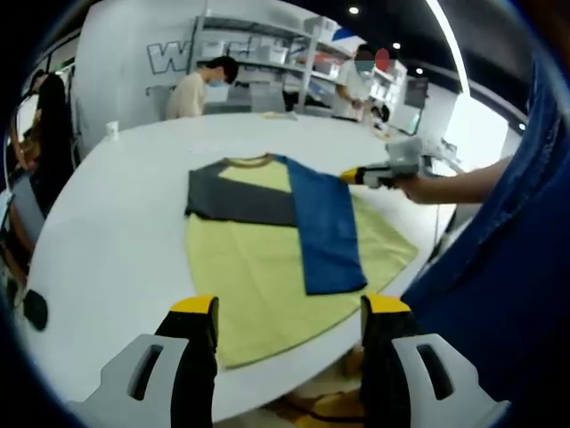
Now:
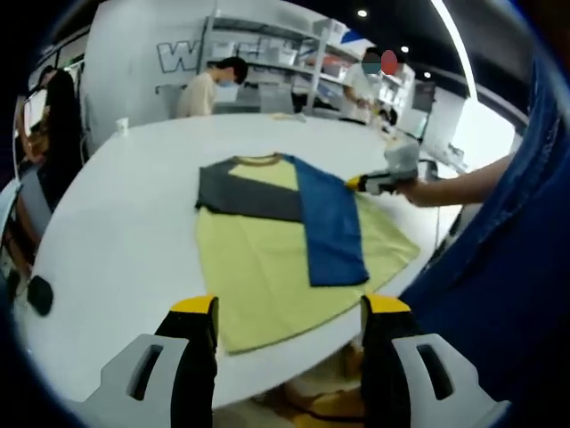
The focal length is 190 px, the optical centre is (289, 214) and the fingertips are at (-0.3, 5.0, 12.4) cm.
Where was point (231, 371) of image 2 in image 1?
[229, 384]
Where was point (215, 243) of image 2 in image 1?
[205, 250]
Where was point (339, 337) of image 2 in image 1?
[337, 347]
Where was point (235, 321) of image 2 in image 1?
[230, 332]
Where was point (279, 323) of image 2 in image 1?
[274, 334]
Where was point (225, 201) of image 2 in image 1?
[215, 205]
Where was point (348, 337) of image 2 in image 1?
[347, 347]
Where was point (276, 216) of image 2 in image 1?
[269, 221]
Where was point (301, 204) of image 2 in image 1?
[294, 207]
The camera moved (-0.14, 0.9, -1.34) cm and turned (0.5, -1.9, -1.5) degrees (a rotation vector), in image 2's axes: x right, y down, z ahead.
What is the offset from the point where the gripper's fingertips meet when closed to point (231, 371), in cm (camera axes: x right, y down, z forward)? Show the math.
In image 1: (229, 384)
Lens distortion: too large to triangulate
Estimated depth ~ 13.3 cm
Right of the camera ~ -5.8 cm
Down from the camera ~ 15.6 cm
Offset = (right, down, depth) - fingertips = (-5.8, 15.6, 13.3) - (-0.3, 5.0, 12.4) = (-5.5, 10.6, 0.9) cm
Between the fingers? no
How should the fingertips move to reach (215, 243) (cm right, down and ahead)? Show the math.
In image 1: (205, 250)
Lens distortion: small
Corrected for the turn = (205, 250) rotated by (-0.5, 1.9, 1.5) degrees = (211, 249)
Disparity in y = 249 - 243 = 6 px, too small to triangulate
Estimated depth ~ 25.4 cm
Right of the camera ~ -10.7 cm
Down from the camera ~ 4.2 cm
Offset = (right, down, depth) - fingertips = (-10.7, 4.2, 25.4) - (-0.3, 5.0, 12.4) = (-10.4, -0.8, 13.0) cm
Between the fingers? no
